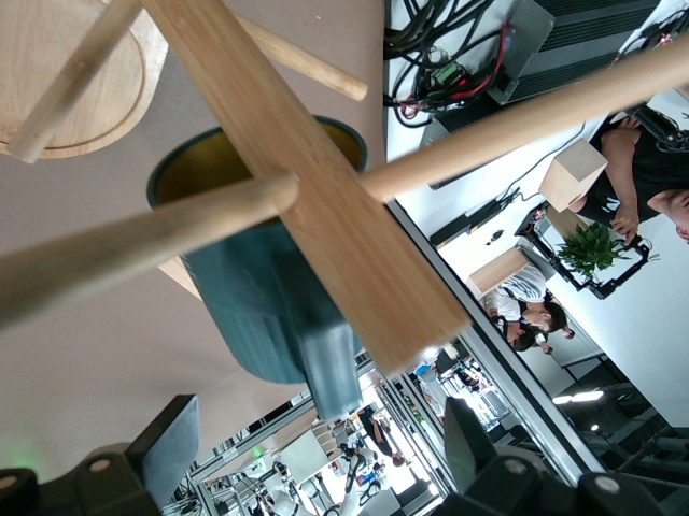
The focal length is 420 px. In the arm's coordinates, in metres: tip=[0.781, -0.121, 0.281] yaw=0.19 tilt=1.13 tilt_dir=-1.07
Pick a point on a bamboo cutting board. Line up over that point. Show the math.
Bamboo cutting board: at (41, 31)
Spot straight below the gripper: (321, 420)
Offset right in the image ≈ -0.024 m
Offset up in the image ≈ 0.013 m
Image right, in the arm's axes = (cos(yaw), sin(yaw)) = (cos(0.19), sin(0.19)) = (0.982, 0.189)
Image up, in the arm's axes = (-sin(yaw), cos(yaw)) = (-0.189, 0.982)
Move = offset right · image right + offset up · image up = -0.024 · (0.982, 0.189) + 0.013 · (-0.189, 0.982) = (-0.026, 0.008) m
New position = tip + move = (0.781, -0.121) + (-0.026, 0.008) = (0.755, -0.113) m
Length of the move = √((-0.026)² + 0.008²) = 0.027 m
Lined up already (within 0.02 m)? 0.027 ≥ 0.02, so no
